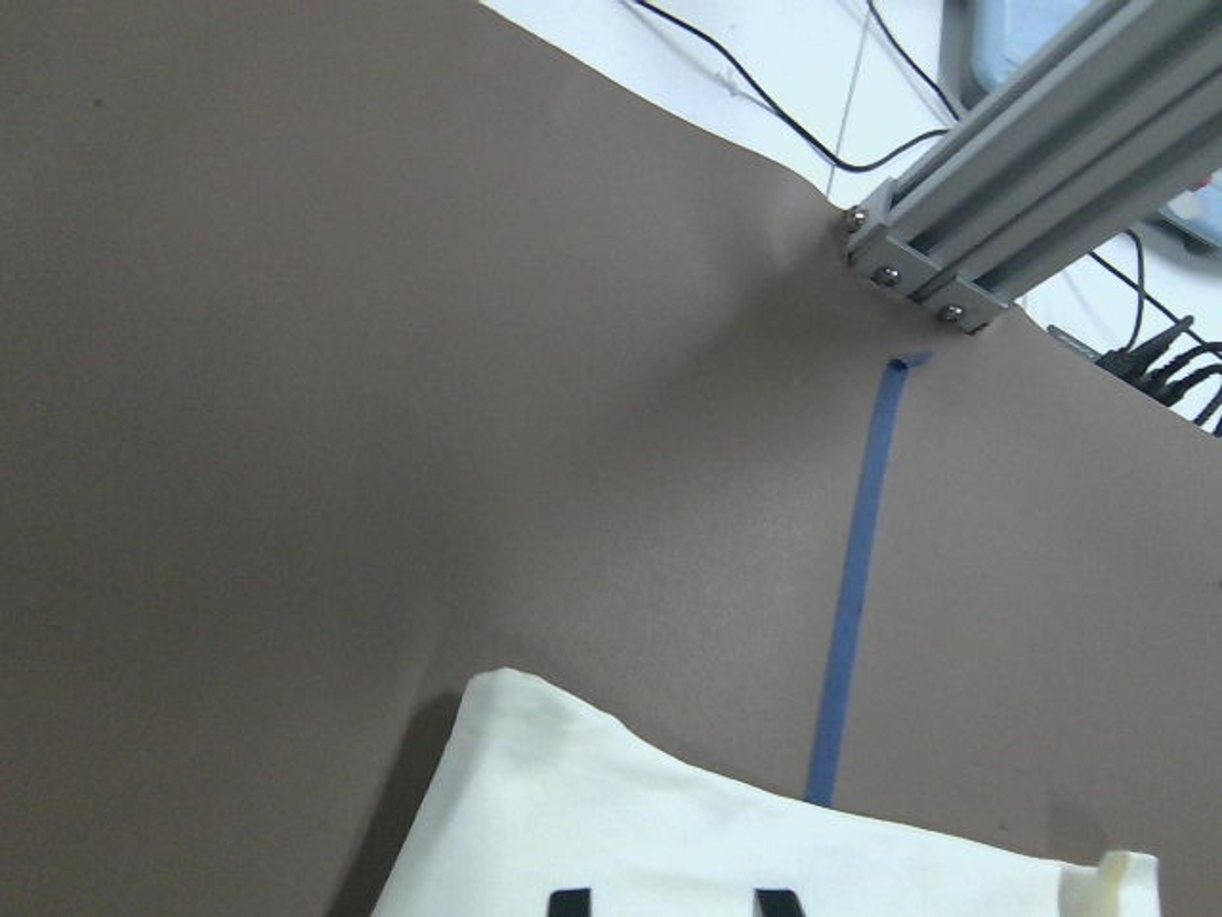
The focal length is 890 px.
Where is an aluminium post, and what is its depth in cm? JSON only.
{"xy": [1030, 151], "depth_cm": 29.3}
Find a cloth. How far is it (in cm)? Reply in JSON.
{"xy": [671, 841], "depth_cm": 24.5}
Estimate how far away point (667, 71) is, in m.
0.51
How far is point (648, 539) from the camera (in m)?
0.28
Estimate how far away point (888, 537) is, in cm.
31.6
